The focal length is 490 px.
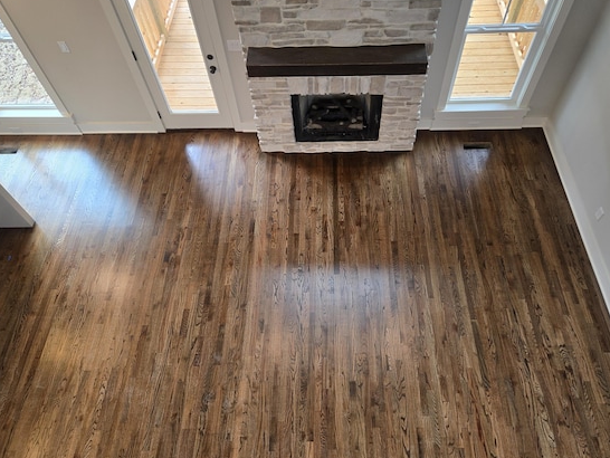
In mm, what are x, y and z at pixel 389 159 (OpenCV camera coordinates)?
(888, -735, 5098)

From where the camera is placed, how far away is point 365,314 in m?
4.18

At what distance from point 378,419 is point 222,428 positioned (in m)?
1.17

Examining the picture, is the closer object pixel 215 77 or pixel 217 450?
pixel 217 450

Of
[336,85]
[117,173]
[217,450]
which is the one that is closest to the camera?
[217,450]

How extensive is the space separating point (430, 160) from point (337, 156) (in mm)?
971

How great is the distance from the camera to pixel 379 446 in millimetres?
3614

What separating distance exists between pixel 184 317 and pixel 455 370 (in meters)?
2.28

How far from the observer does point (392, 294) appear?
4274 mm

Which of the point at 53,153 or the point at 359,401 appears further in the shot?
the point at 53,153

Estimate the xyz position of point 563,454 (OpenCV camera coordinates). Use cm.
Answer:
(186, 162, 350)

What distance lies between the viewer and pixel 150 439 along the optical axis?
147 inches

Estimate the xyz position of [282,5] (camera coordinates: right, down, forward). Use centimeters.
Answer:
(-18, -181, 392)

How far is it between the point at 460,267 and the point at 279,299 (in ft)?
5.40

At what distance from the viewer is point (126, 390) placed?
394cm

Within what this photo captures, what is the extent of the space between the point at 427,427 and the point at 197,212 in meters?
2.83

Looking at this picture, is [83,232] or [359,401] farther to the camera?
[83,232]

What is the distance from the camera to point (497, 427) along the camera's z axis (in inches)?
143

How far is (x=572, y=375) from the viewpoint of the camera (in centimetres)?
379

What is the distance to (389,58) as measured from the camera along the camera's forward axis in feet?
13.6

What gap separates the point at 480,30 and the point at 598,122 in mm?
1308

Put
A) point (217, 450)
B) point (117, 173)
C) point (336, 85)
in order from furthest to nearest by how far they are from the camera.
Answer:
point (117, 173), point (336, 85), point (217, 450)

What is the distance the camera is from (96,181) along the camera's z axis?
5.16 meters
